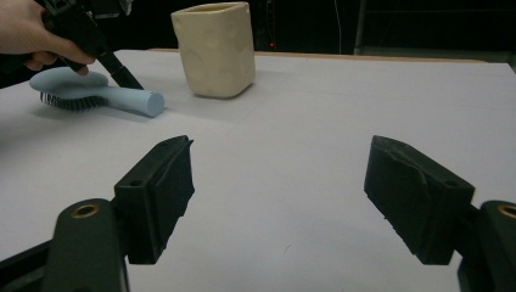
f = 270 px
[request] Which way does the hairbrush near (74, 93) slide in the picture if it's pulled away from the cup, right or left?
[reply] left
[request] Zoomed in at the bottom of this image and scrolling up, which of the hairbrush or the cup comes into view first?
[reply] the hairbrush
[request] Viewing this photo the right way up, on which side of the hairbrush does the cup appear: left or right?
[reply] right
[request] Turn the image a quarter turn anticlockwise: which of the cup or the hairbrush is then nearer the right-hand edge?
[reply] the hairbrush
